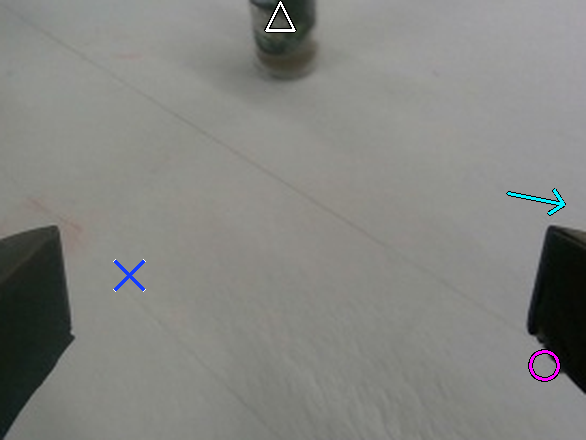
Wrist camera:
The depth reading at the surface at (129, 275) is 21.4 cm.
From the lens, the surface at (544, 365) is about 18.5 cm away.
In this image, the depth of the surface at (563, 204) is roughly 22.4 cm.
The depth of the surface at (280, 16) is 24.5 cm.
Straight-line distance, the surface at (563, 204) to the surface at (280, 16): 16.6 cm.
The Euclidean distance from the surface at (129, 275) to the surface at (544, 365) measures 17.7 cm.
